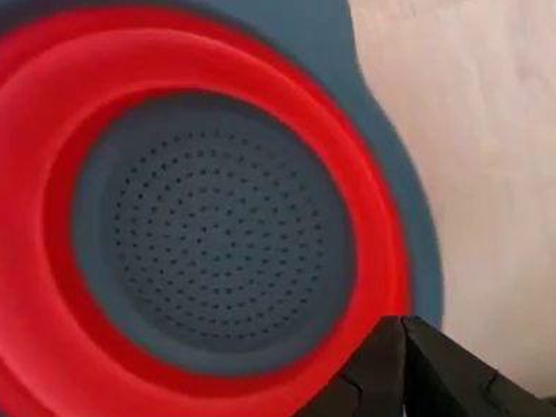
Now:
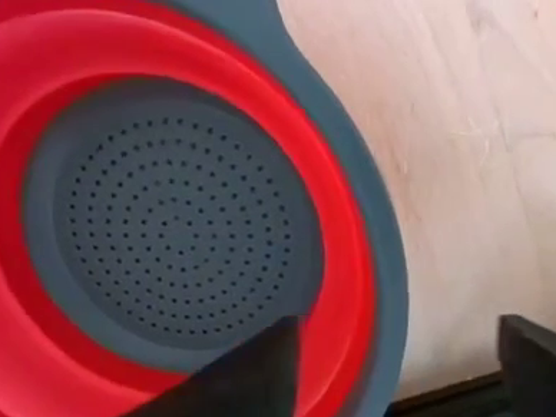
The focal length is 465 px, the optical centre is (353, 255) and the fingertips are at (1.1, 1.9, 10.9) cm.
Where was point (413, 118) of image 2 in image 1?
[452, 156]
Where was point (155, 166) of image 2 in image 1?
[202, 175]
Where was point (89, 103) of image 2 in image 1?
[145, 114]
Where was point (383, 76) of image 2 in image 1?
[429, 114]
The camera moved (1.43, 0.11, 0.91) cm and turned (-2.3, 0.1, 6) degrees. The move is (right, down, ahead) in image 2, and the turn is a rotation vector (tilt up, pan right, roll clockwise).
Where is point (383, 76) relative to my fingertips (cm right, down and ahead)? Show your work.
Match in image 1: (429, 114)
Lens distortion: small
Corrected for the turn = (429, 114) rotated by (2.3, -0.1, -6) degrees = (413, 86)
Disparity in x = 413 - 383 = 30 px
Pixels from centre = 413 - 353 = 60 px
Depth = (focal length * move right - pixels from centre * move ahead) / disparity = (465 * 1.43 - 60 * 0.91) / 30 = (664.95 - 54.6) / 30 = 610.35 / 30 = 20.3 cm
Right of the camera = (x - centre x) * depth / focal length = (383 - 353) * 20.3 / 465 = 1.3 cm
Down from the camera = (y - centre y) * depth / focal length = (76 - 255) * 20.3 / 465 = -7.8 cm
From the fingertips = (right, down, depth) - fingertips = (1.3, -7.8, 20.3) - (1.1, 1.9, 10.9) = (0.2, -9.7, 9.4) cm
Would closing now pinch that exact spot? no
